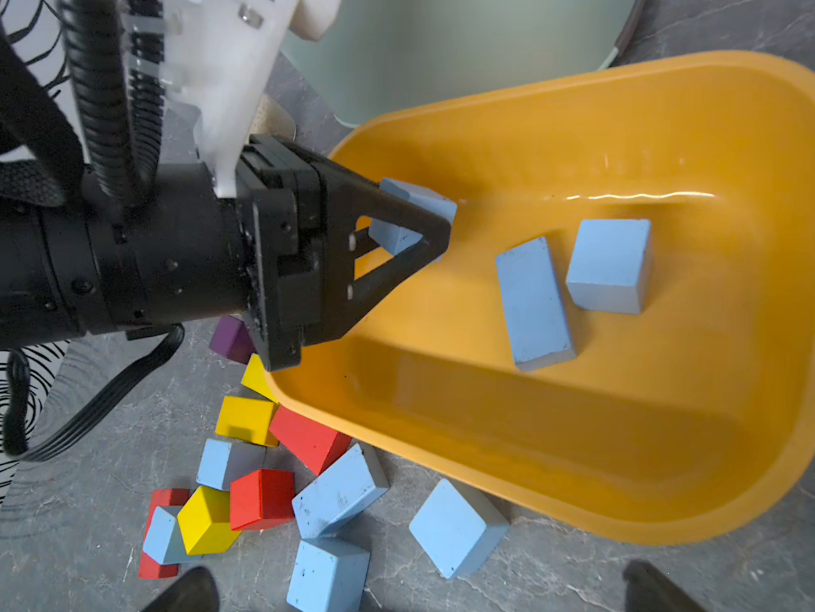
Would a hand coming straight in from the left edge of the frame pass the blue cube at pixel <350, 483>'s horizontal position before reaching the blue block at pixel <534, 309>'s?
yes
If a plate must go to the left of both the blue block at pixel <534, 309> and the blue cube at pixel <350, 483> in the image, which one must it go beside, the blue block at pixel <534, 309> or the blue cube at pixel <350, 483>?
the blue cube
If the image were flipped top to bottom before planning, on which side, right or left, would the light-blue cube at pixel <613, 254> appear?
right
